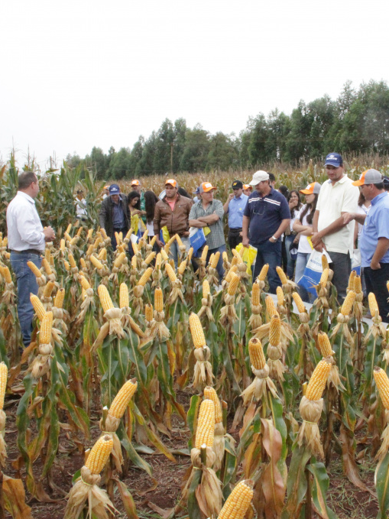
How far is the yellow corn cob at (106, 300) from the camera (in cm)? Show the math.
Opposite edges: (99, 285), (109, 309)
True size ≈ 14.6 cm
Size in pixels = √((109 - 99)² + (309 - 285)²) = 26 px
Focal length ≈ 520 px
Depth = focal length · true size / size in pixels = 520 · 14.6 / 26 = 292.0 cm
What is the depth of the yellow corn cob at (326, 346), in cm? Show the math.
Opposite edges: (319, 332), (328, 356)
True size ≈ 12.2 cm
Size in pixels = √((328 - 319)² + (356 - 332)²) = 26 px
Depth = focal length · true size / size in pixels = 520 · 12.2 / 26 = 244.0 cm
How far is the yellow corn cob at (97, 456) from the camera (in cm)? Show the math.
Opposite edges: (110, 435), (91, 473)
True size ≈ 12.4 cm
Size in pixels = √((110 - 91)² + (473 - 435)²) = 42 px
Depth = focal length · true size / size in pixels = 520 · 12.4 / 42 = 153.5 cm
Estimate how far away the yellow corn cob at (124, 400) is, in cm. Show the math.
Opposite edges: (135, 378), (114, 417)
True size ≈ 15.1 cm
Size in pixels = √((135 - 114)² + (417 - 378)²) = 44 px
Depth = focal length · true size / size in pixels = 520 · 15.1 / 44 = 178.5 cm
